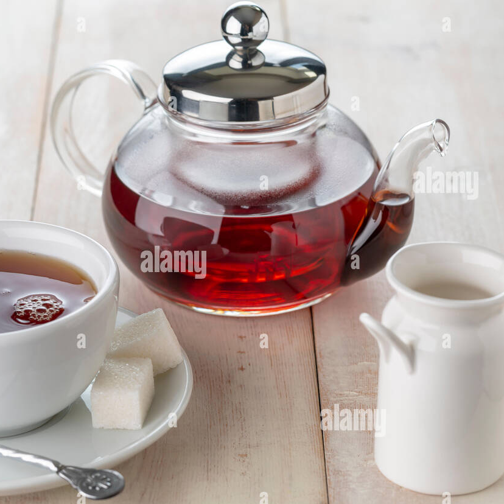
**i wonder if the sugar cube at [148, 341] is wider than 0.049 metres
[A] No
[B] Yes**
[A] No

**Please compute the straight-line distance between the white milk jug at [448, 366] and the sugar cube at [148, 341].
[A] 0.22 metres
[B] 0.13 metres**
[B] 0.13 metres

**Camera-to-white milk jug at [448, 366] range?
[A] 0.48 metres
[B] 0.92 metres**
[A] 0.48 metres

